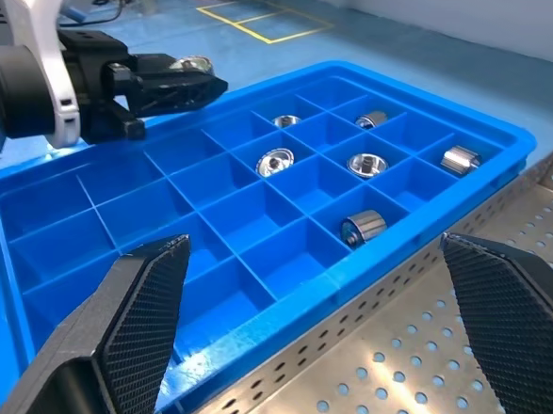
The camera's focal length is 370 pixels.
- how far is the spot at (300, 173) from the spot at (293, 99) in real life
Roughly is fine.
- The distance is about 14 centimetres.
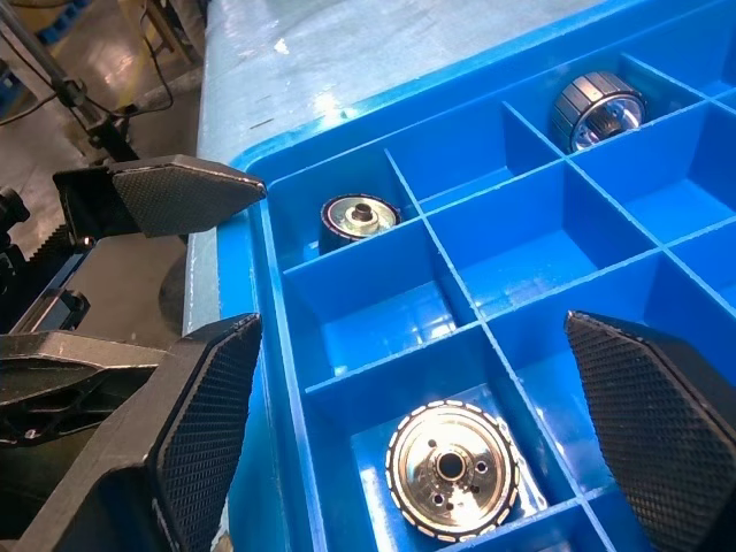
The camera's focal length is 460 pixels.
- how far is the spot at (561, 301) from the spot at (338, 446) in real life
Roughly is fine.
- The distance is about 8 centimetres.
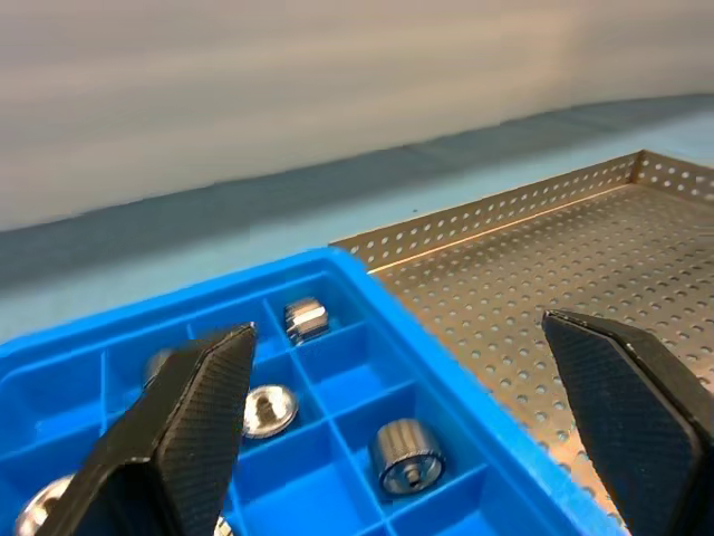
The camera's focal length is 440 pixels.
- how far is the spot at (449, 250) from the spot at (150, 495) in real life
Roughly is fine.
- The distance is about 38 centimetres.
